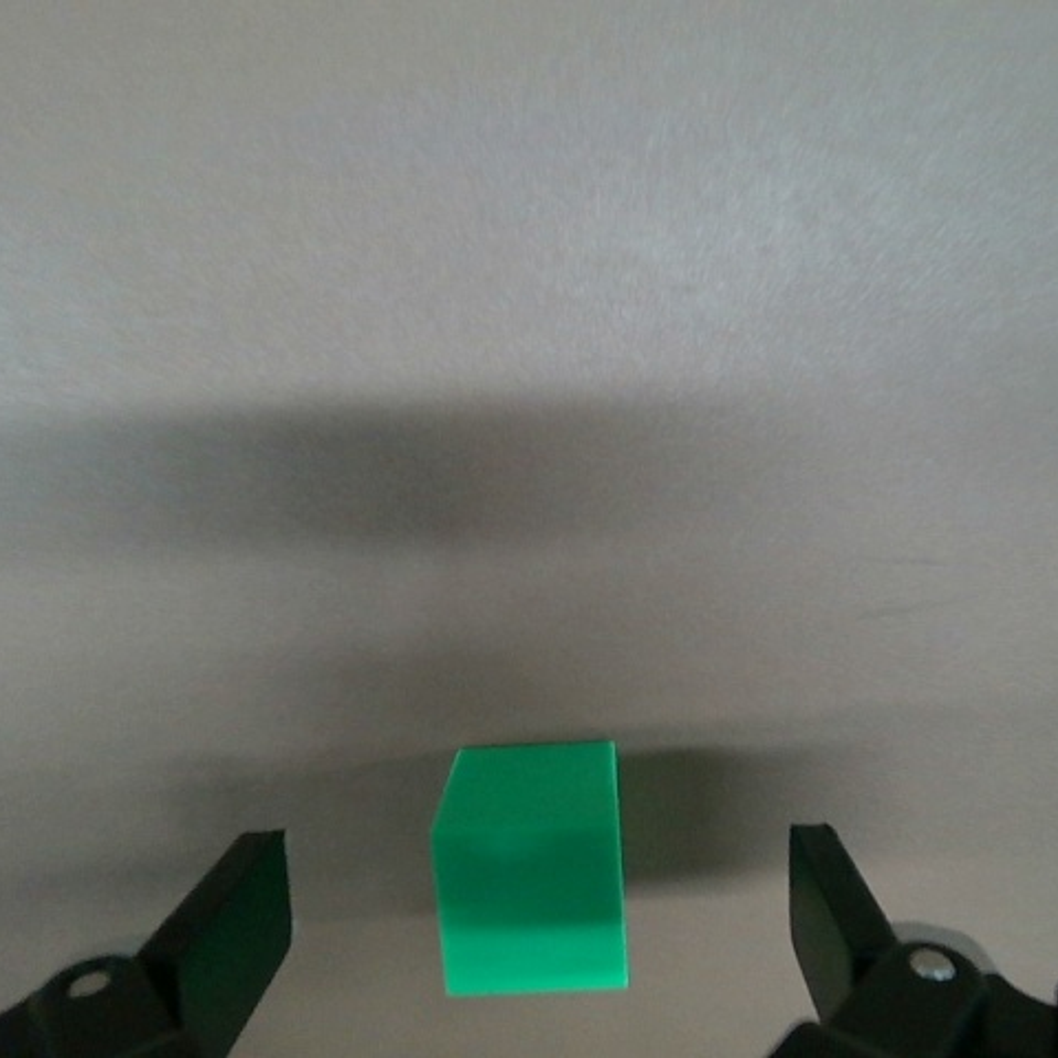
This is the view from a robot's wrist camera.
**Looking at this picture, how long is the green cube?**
4.7 centimeters

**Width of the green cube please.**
3.3 centimeters

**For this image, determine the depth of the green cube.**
14.8 centimeters

